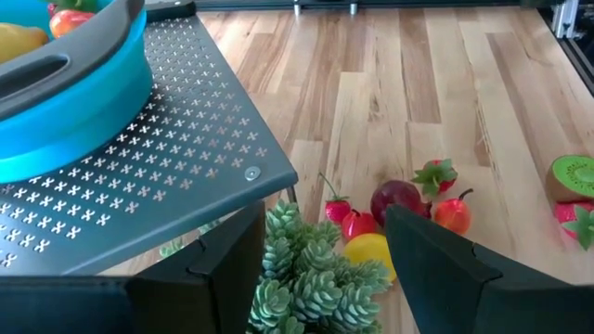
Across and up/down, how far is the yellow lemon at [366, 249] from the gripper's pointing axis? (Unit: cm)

right by 4.6 / down by 9.3

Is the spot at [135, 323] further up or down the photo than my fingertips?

down

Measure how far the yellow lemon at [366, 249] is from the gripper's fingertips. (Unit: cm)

15.7

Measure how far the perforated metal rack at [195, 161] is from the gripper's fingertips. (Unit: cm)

11.3

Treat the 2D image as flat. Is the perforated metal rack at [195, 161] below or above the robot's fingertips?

above

